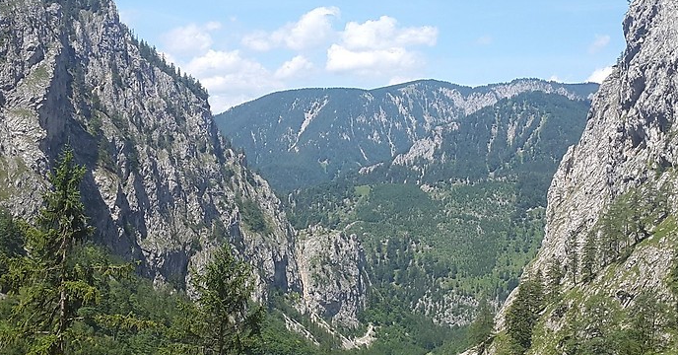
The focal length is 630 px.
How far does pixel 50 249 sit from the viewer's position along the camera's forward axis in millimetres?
20946

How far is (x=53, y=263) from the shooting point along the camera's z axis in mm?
20822

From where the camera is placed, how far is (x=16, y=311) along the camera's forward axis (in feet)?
66.6

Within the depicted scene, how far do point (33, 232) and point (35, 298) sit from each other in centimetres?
208

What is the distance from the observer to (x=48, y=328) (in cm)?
2046

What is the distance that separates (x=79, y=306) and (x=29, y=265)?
6.58 ft

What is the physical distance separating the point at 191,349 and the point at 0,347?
7839 millimetres

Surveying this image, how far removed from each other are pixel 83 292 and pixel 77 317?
1.07 metres

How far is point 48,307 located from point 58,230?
2.49 metres

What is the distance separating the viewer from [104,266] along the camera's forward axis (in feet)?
70.2

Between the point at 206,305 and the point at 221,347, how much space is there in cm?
192

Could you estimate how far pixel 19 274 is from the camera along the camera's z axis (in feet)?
66.5

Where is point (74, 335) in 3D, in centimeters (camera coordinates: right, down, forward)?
(-833, 500, 2023)

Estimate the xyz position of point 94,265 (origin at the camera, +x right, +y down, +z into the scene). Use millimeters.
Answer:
(-8114, 2945, 21319)

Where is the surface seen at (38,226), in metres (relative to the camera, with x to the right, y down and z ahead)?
(-10.55, 1.74, 22.73)

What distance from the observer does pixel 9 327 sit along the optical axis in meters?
20.4

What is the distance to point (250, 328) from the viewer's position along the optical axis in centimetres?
2833

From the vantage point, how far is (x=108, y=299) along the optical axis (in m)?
20.4
